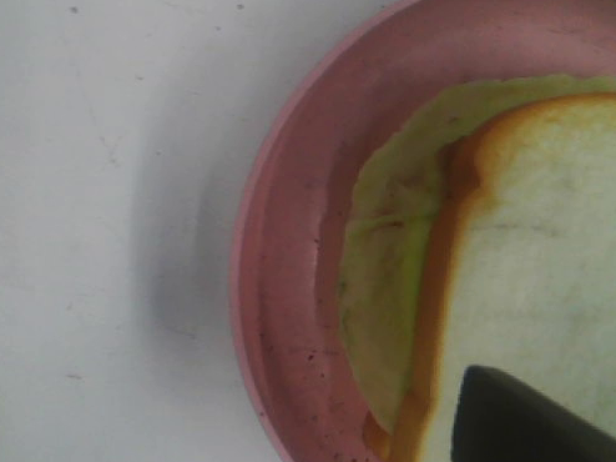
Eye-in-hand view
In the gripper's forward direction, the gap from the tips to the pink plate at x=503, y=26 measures 128 mm.
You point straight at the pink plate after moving 99 mm right and 67 mm up.
